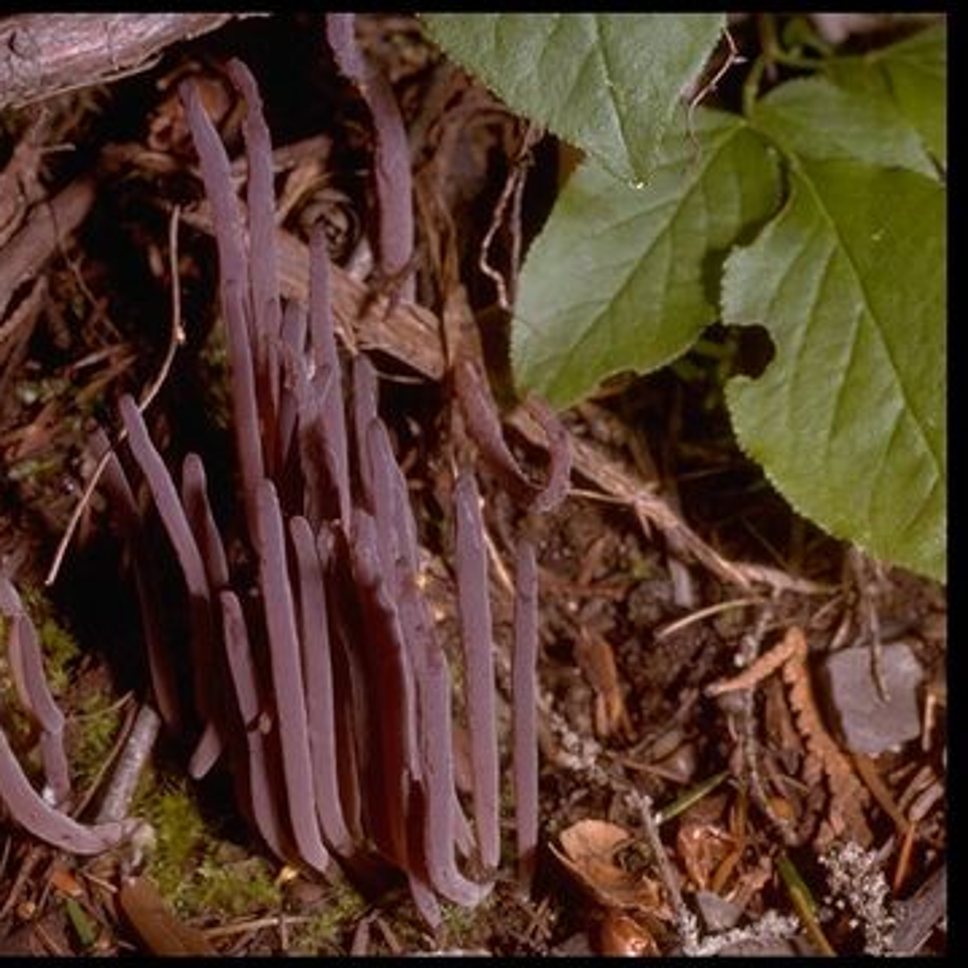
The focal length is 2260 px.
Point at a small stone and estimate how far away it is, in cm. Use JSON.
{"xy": [867, 703], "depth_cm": 31.1}
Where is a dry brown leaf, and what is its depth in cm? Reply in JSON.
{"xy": [824, 751], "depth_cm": 30.9}
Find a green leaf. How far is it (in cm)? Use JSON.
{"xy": [853, 358], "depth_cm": 30.2}
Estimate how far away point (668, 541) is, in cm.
32.7
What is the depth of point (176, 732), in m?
0.292
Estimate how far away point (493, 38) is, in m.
0.277
